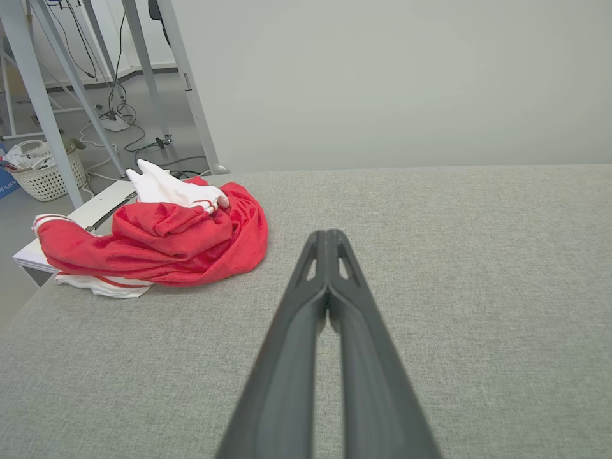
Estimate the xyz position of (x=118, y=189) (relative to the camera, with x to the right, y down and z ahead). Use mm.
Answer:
(-533, -116, 884)

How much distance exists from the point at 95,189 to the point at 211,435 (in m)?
1.35

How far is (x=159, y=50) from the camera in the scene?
2493mm

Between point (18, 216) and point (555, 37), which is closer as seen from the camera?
point (555, 37)

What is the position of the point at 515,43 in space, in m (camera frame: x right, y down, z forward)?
(0.353, -0.314, 0.492)

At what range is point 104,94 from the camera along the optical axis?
7.603ft

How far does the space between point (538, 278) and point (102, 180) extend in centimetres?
149.8

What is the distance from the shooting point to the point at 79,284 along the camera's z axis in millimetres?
317

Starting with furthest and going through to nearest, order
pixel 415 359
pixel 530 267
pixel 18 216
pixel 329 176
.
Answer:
1. pixel 18 216
2. pixel 329 176
3. pixel 530 267
4. pixel 415 359

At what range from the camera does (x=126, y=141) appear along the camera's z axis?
162.6 cm

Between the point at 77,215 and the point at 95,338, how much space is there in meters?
0.67

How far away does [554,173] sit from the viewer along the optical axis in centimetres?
40.0

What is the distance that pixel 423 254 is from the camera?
294mm

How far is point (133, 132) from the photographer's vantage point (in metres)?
1.72

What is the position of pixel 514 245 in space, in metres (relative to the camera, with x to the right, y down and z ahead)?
(0.199, 0.016, 0.289)

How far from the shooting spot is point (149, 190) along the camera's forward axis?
0.35 m

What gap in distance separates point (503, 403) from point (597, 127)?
0.64 metres

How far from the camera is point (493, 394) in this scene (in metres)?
0.20

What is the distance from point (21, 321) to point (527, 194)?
0.57 m

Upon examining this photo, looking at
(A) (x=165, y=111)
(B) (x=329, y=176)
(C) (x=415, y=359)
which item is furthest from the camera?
(A) (x=165, y=111)

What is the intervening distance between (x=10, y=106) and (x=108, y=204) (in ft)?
5.69

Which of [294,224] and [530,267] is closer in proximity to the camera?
[530,267]

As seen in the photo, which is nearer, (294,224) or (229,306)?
(229,306)
